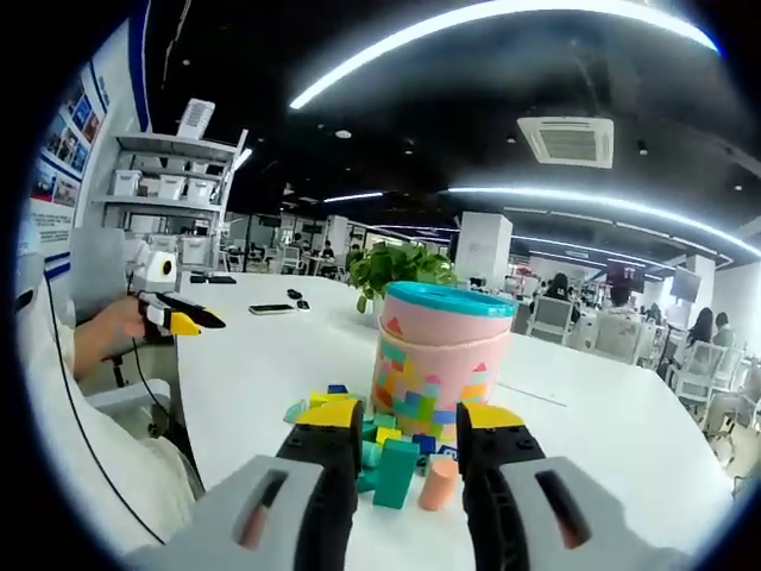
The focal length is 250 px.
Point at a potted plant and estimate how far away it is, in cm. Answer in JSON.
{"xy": [389, 262], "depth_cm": 73.2}
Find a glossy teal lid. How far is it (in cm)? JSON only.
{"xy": [490, 308], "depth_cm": 28.8}
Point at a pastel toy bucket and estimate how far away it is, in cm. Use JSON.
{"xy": [442, 339], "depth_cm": 28.8}
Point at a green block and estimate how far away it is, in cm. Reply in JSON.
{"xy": [400, 455], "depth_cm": 17.1}
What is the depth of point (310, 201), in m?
5.902
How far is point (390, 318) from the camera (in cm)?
33.3
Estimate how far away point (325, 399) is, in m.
0.331
